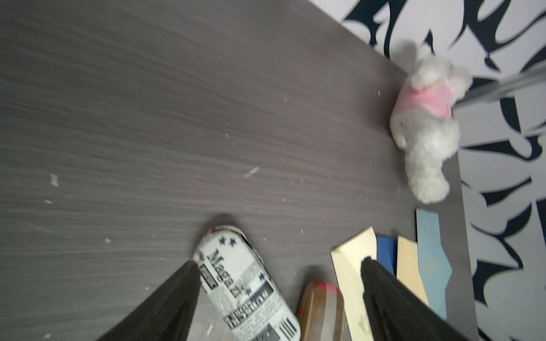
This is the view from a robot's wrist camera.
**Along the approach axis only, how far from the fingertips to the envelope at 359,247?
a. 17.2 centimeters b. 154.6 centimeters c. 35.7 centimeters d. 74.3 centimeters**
a

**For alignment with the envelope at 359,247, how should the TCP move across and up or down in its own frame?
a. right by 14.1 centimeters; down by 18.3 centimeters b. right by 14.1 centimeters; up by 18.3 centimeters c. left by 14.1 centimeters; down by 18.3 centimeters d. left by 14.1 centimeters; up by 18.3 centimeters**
a

